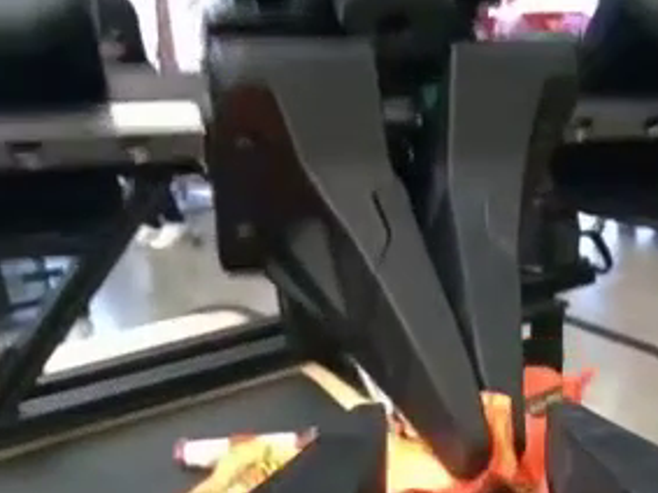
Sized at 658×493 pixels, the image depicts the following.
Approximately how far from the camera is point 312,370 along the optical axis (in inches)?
21.28

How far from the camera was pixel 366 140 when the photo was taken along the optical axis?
0.454 feet

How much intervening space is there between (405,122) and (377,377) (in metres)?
0.060

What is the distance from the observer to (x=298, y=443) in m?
0.421

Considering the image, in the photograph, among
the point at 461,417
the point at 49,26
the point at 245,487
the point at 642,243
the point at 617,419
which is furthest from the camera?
the point at 642,243

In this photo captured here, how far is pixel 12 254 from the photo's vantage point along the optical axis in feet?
0.570

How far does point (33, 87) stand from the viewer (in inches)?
5.94

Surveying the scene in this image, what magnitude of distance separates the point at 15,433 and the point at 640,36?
0.434m

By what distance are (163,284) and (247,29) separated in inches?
118.47

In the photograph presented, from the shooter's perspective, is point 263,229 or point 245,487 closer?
point 263,229

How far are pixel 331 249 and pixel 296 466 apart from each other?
2.34 inches

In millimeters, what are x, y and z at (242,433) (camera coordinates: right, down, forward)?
(-52, 114, 457)

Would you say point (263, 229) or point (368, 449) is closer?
point (368, 449)

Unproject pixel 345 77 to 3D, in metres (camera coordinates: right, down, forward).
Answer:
(0.003, -0.030, 0.138)

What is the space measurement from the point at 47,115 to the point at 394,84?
0.070 meters

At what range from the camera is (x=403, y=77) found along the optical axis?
165mm

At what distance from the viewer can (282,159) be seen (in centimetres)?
14.2

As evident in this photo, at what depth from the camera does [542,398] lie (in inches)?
5.47

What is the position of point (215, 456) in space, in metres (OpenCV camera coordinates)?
(-0.063, 0.118, 0.418)

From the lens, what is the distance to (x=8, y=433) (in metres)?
0.470

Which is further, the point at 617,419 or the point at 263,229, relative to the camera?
the point at 617,419

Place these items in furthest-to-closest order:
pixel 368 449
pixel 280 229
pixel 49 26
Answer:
pixel 280 229, pixel 49 26, pixel 368 449

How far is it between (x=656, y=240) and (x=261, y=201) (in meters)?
4.080
